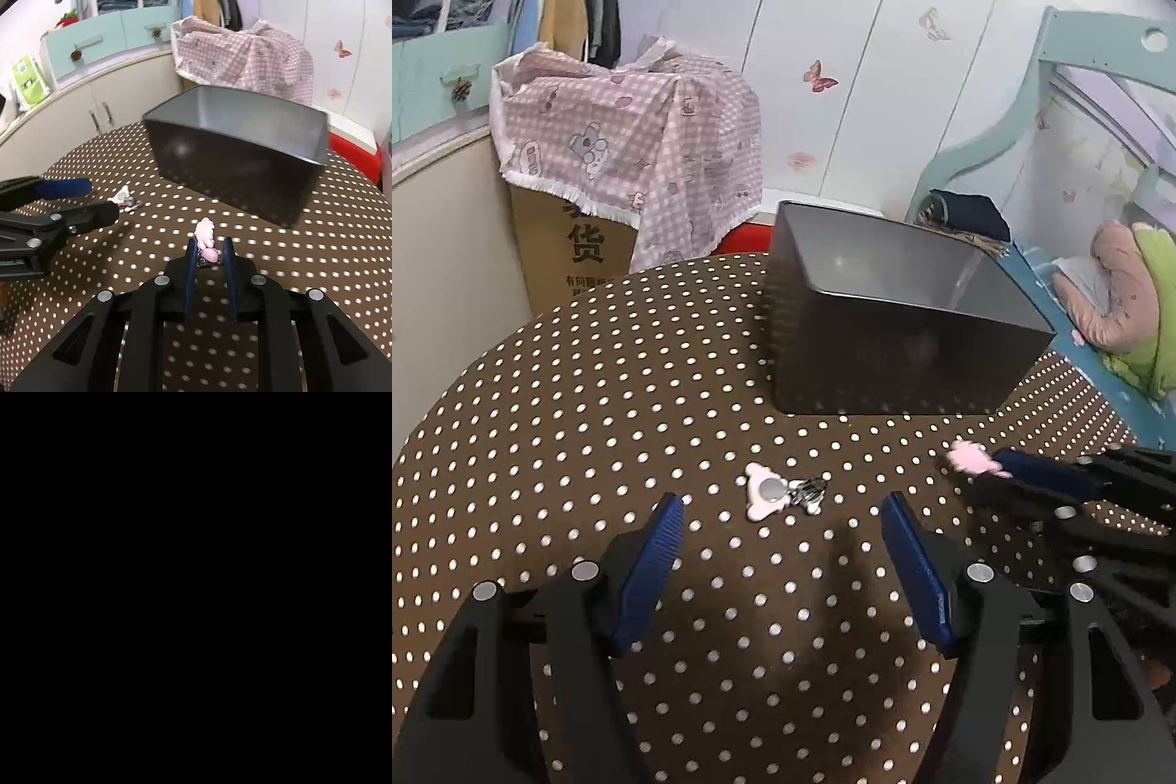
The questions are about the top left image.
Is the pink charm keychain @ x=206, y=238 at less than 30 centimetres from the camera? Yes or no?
Yes.
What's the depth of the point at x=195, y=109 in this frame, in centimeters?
20.3 centimetres.
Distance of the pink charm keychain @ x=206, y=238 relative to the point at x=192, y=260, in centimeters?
2.8 centimetres.
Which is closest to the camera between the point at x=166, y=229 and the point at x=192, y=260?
The point at x=192, y=260.
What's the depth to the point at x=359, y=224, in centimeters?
12.6 centimetres.
